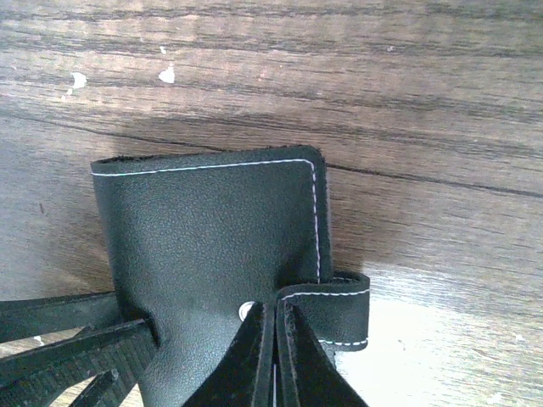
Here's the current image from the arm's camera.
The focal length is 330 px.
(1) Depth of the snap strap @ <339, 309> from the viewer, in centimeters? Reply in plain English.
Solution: Depth: 9.6 centimetres.
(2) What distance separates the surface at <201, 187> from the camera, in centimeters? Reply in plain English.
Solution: Close to 9.9 centimetres.
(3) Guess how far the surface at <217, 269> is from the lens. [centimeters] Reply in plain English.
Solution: I'd say 10.6 centimetres.
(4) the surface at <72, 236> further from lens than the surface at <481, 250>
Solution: yes
